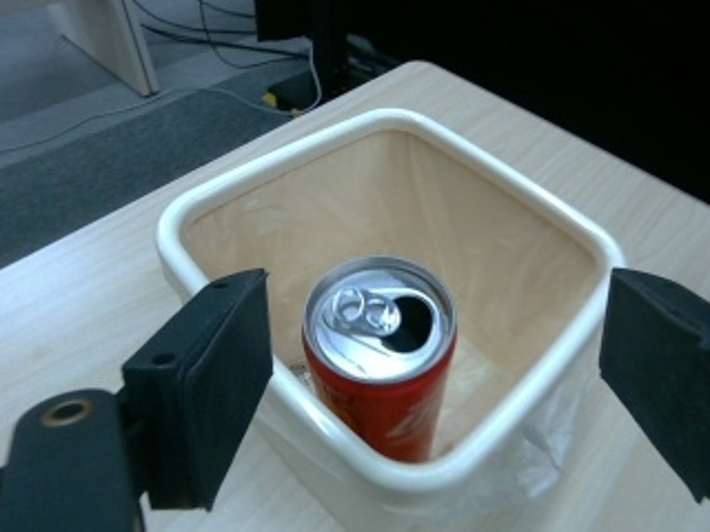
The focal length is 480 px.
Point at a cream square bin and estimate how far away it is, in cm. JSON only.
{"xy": [380, 187], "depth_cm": 29.1}
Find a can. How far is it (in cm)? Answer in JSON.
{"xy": [380, 315], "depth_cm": 17.5}
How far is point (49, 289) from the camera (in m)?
0.340
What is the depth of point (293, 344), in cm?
31.2
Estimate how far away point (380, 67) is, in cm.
166.5
